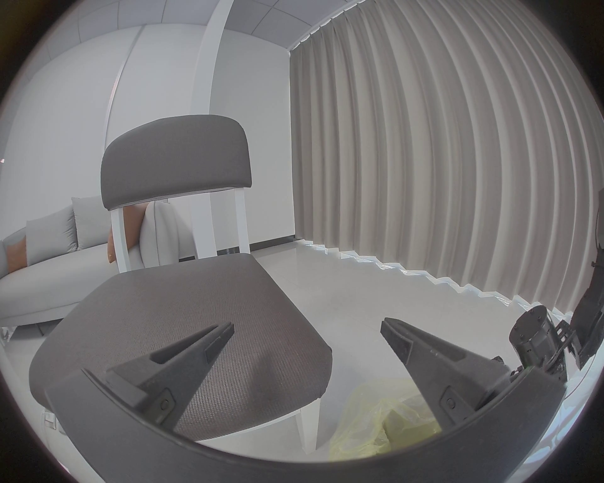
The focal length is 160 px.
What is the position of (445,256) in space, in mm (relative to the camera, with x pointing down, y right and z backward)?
(102, 1014, -905)

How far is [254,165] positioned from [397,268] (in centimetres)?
174.0

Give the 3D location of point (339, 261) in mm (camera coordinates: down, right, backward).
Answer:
(178, 348, -1475)

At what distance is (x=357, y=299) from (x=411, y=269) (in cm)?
58.6

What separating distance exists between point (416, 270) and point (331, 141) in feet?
4.678

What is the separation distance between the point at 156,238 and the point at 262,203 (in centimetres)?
126.0

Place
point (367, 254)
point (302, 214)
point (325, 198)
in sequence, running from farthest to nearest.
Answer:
point (302, 214), point (325, 198), point (367, 254)

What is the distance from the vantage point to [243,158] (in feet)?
1.199

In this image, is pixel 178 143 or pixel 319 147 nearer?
pixel 178 143

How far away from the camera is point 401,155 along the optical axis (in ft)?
3.366

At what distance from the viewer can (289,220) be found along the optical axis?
207.9 cm

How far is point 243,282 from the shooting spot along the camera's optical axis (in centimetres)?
23.9

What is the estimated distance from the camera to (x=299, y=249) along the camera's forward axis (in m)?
1.857

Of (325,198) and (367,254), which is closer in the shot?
(367,254)

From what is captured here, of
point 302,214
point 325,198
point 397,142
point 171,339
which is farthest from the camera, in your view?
point 302,214

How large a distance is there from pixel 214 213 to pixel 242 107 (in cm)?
124.7

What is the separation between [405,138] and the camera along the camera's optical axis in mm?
948

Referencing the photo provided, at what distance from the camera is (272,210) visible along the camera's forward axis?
1897 millimetres

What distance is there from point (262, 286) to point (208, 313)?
8.6 centimetres

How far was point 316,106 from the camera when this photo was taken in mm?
1481

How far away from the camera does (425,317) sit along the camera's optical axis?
656 millimetres

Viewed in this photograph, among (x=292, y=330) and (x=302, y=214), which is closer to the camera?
(x=292, y=330)

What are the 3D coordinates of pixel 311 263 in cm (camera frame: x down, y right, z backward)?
(19.2, 9.1, -146.9)
